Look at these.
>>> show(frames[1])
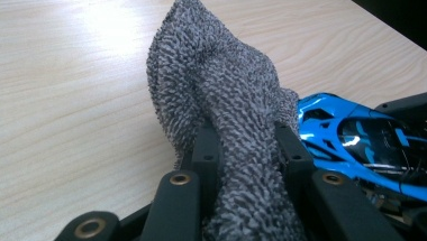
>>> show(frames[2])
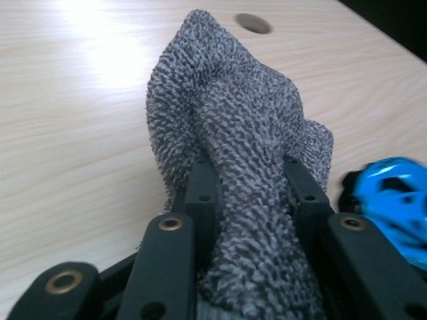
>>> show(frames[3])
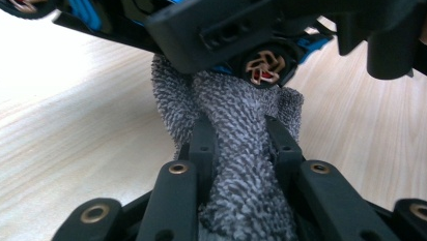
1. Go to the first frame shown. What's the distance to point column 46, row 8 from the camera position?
around 0.228 m
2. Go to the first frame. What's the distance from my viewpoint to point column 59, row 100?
around 0.173 m
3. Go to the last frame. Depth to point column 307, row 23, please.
around 0.071 m
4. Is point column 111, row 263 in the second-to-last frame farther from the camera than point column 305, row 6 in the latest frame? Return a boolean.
true
